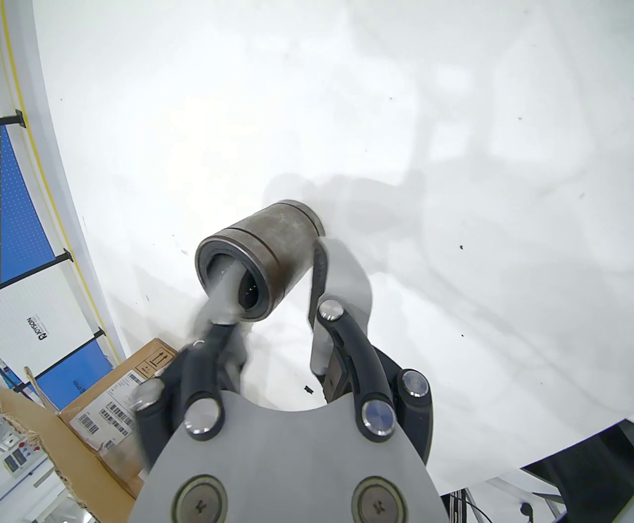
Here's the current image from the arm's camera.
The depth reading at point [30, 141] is 1.77 m.
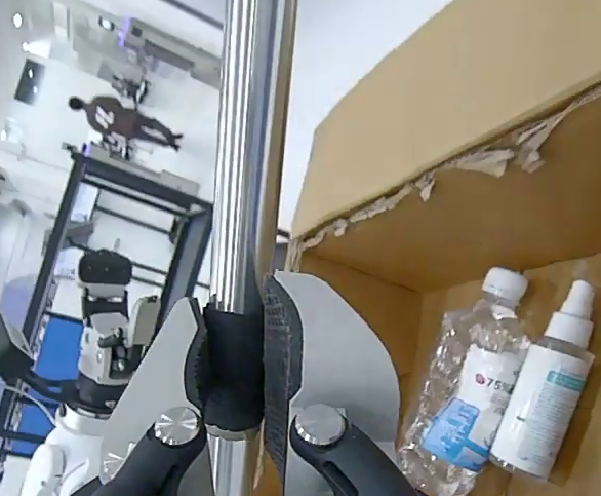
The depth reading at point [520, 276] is 0.39 m.
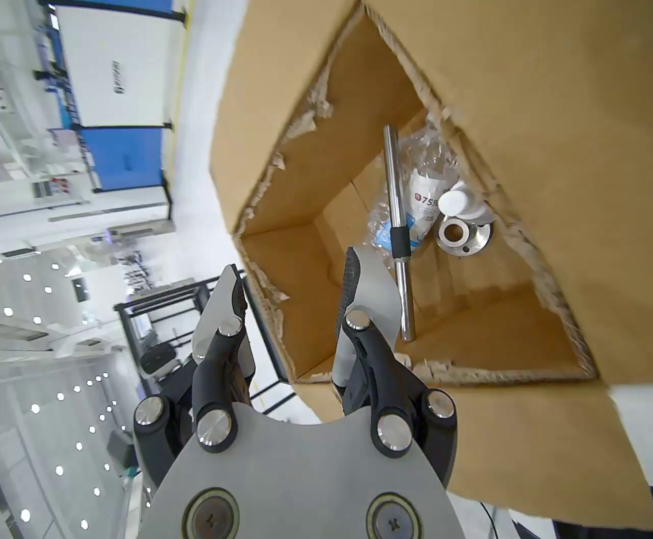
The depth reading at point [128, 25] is 2.04 m.
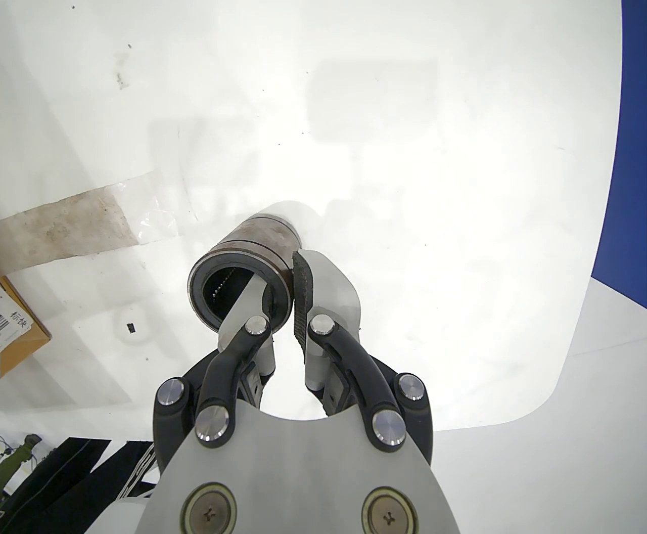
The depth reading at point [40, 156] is 0.18 m.
